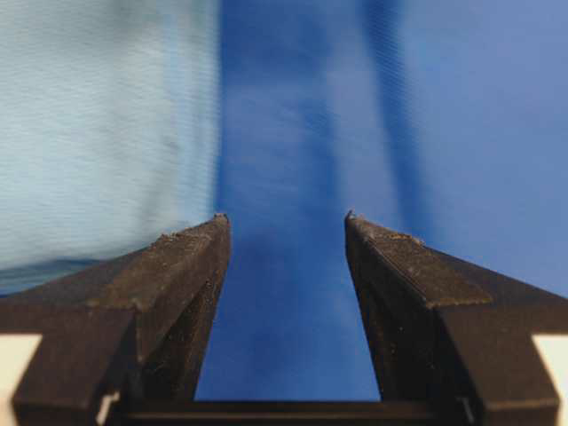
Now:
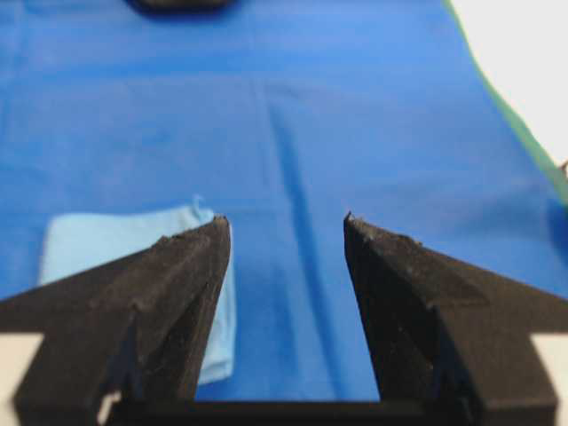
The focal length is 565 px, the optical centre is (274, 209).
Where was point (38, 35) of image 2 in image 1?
out of view
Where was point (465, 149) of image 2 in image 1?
out of view
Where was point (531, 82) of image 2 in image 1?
out of view
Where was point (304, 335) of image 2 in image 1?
[378, 216]
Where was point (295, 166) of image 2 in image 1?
out of view
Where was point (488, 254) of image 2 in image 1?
out of view
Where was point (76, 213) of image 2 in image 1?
out of view
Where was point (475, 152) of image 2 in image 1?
out of view
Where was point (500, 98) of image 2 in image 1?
out of view
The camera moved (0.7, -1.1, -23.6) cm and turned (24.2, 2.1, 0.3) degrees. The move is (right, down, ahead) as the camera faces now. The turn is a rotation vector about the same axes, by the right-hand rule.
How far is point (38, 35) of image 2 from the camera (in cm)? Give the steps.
In image 1: out of view, so can't triangulate
Depth ~ 61.3 cm
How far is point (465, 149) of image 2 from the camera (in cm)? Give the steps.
In image 1: out of view, so can't triangulate
Depth ~ 52.3 cm
